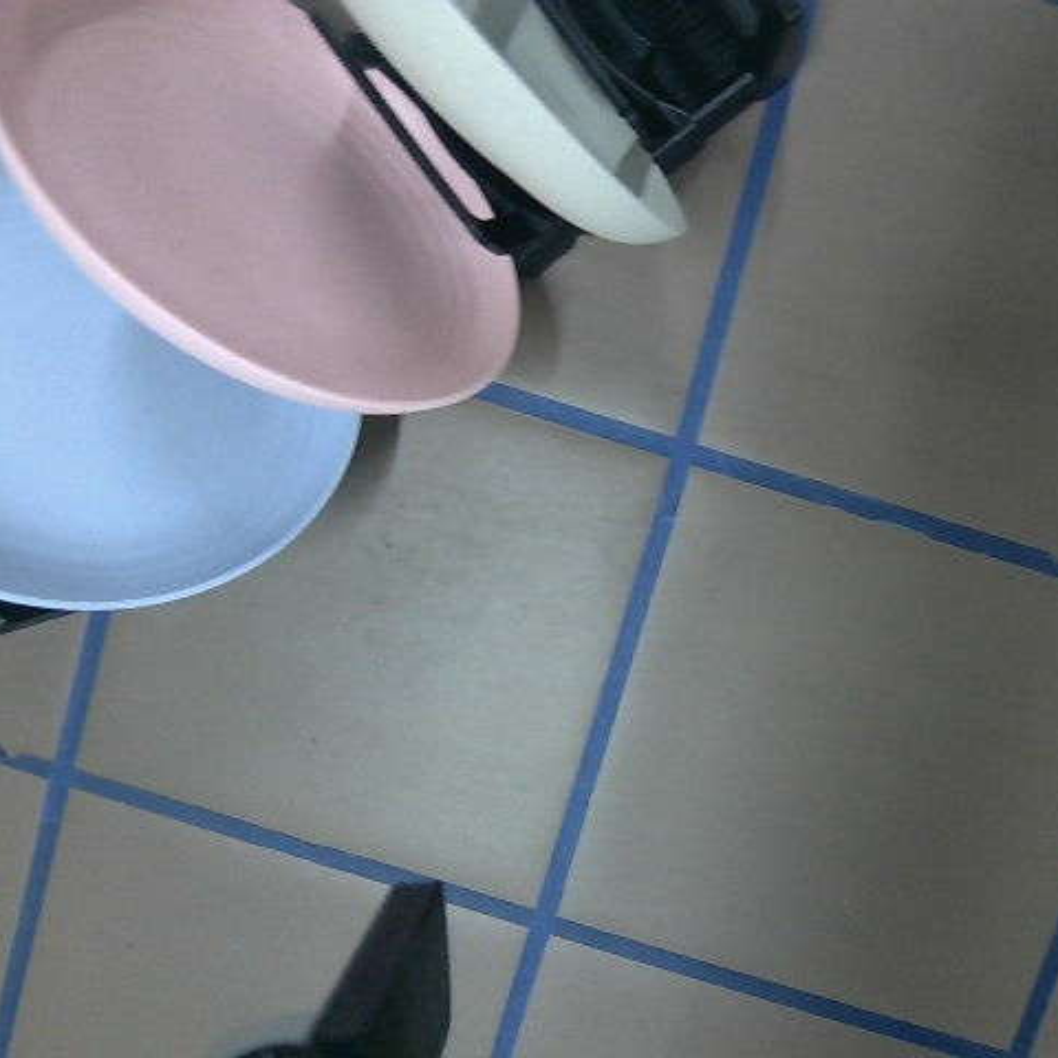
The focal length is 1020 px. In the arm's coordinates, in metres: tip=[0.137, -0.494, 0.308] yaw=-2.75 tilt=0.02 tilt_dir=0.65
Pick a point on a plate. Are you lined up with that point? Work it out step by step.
Plate: pixel (131, 479)
Where the gripper would land: (715, 579)
Gap right in the picture ≈ -0.251 m
Gap up in the picture ≈ 0.053 m
Picture right, in the arm's axes = (cos(yaw), sin(yaw)) = (cos(-2.75), sin(-2.75)) = (-0.924, -0.382)
Picture up, in the arm's axes = (-sin(yaw), cos(yaw)) = (0.382, -0.924)
Move = gap right * picture right + gap up * picture up = -0.251 * (-0.924, -0.382) + 0.053 * (0.382, -0.924) = (0.252, 0.047) m
New position = tip + move = (0.137, -0.494) + (0.252, 0.047) = (0.389, -0.447) m
Distance to move = sqrt(0.252^2 + 0.047^2) = 0.256 m
Lined up (within 0.02 m)? 0.256 >= 0.02, so no
